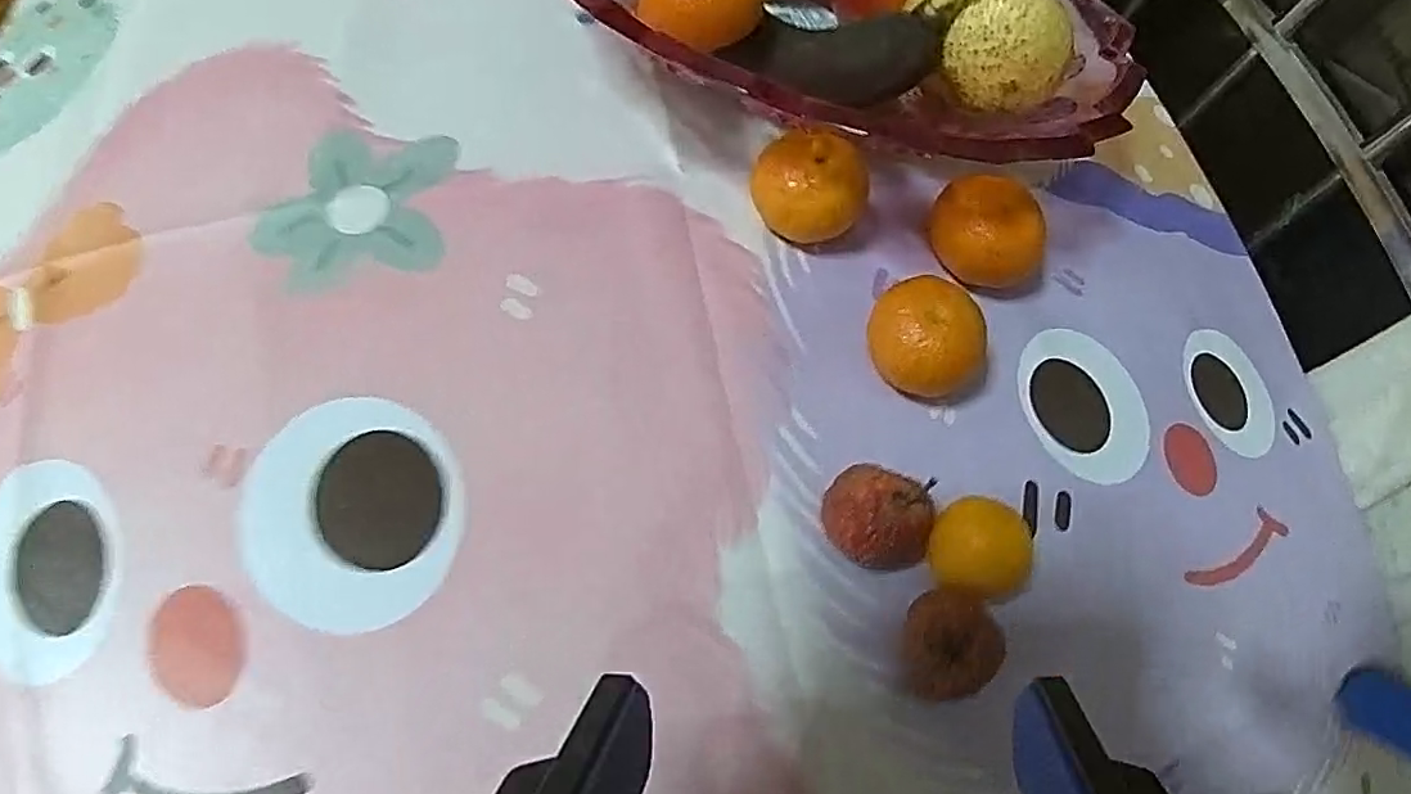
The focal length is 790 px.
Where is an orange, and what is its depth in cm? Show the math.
Position in the image: (923, 321)
Edge pixels: (912, 278), (942, 398)
Size in the image = sqrt((942 - 912)**2 + (398 - 278)**2) = 124 px
True size ~ 4.0 cm
Distance = focal length * true size / size in the image = 790 * 4.0 / 124 = 25.5 cm
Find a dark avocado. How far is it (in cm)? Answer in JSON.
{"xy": [865, 61], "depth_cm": 25.1}
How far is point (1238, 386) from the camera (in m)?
0.348
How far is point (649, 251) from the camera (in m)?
0.254
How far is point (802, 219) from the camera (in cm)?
25.7
